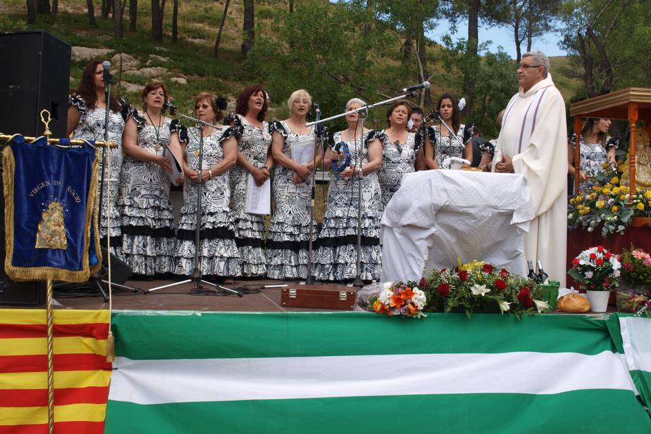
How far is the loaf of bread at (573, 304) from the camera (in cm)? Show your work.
Edge pixels: (557, 303), (590, 303)
Physical size ≈ 23.0 cm
Apparent size = 590 - 557 = 33 px
Focal length ≈ 640 px
Distance = focal length * physical size / apparent size = 640 * 23.0 / 33 = 446.1 cm
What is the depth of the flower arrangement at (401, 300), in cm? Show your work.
Edge pixels: (371, 300), (426, 304)
Physical size ≈ 34.1 cm
Apparent size = sqrt((426 - 371)^2 + (304 - 300)^2) = 55 px
Distance = focal length * physical size / apparent size = 640 * 34.1 / 55 = 396.8 cm
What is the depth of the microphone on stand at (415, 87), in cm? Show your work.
Edge pixels: (402, 90), (430, 84)
Physical size ≈ 22.8 cm
Apparent size = sqrt((430 - 402)^2 + (90 - 84)^2) = 29 px
Distance = focal length * physical size / apparent size = 640 * 22.8 / 29 = 503.2 cm
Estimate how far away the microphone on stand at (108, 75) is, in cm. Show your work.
Edge pixels: (105, 60), (109, 87)
Physical size ≈ 20.4 cm
Apparent size = sqrt((109 - 105)^2 + (87 - 60)^2) = 27 px
Distance = focal length * physical size / apparent size = 640 * 20.4 / 27 = 483.6 cm
